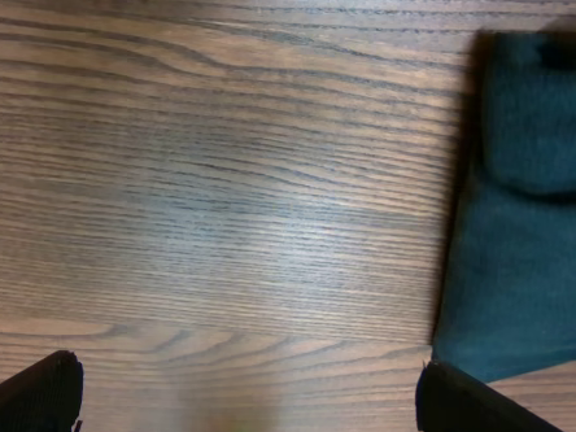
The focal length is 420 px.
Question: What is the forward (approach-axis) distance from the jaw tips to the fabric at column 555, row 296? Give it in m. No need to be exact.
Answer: approximately 0.10m

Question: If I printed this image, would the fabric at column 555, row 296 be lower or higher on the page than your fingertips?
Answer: higher

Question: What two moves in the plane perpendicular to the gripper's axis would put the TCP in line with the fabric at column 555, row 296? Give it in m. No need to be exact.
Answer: right 0.15m, then down 0.05m

